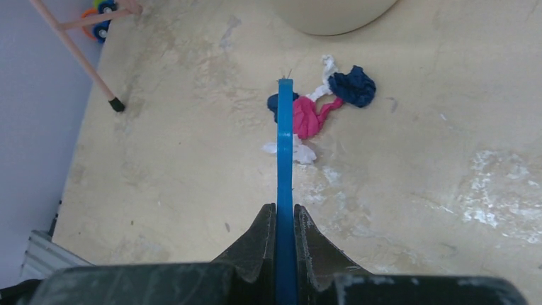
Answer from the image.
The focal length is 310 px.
To reach the dark blue scrap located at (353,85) in this image, which way should the tall beige bucket located at (317,17) go vertically?
1. up
2. down
Answer: 2
With fingers that open to 100 mm, is the dark blue scrap narrow enough for the gripper to close around it?
1. Yes
2. No
Answer: 1
Should the dark blue scrap be slid right or left to be centred horizontally, assuming the camera doesn't move?
1. left
2. right
Answer: 1
